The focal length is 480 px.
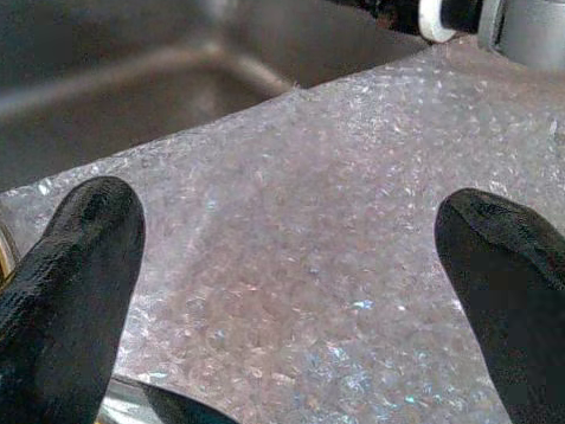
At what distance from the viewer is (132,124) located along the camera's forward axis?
19.36 inches

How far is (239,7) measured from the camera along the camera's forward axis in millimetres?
561

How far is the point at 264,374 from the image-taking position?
0.464 ft

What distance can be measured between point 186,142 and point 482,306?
0.14 metres

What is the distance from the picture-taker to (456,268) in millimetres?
98

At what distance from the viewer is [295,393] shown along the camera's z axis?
0.459 ft

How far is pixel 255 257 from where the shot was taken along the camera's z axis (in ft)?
0.55

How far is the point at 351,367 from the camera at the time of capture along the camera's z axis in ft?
0.49

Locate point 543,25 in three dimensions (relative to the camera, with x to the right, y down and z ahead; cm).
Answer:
(14.1, -10.1, 25.7)

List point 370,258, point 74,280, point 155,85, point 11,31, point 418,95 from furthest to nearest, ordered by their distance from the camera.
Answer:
point 155,85 → point 11,31 → point 418,95 → point 370,258 → point 74,280

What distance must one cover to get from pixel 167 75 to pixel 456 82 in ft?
1.23

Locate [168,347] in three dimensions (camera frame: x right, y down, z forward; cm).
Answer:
(-3.4, 4.0, 14.0)

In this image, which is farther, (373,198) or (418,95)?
(418,95)

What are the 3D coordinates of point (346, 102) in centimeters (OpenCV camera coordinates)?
(3.3, -5.6, 24.4)

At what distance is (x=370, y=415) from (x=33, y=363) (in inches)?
4.24

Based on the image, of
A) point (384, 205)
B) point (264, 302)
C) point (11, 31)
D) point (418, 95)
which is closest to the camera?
point (264, 302)

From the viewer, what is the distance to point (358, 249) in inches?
7.06

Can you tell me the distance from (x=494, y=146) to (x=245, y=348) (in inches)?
6.83

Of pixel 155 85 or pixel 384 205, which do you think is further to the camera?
pixel 155 85

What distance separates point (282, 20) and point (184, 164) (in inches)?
16.41

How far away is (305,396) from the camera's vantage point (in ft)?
0.46

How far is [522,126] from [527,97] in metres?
0.04

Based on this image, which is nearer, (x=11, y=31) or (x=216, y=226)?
(x=216, y=226)
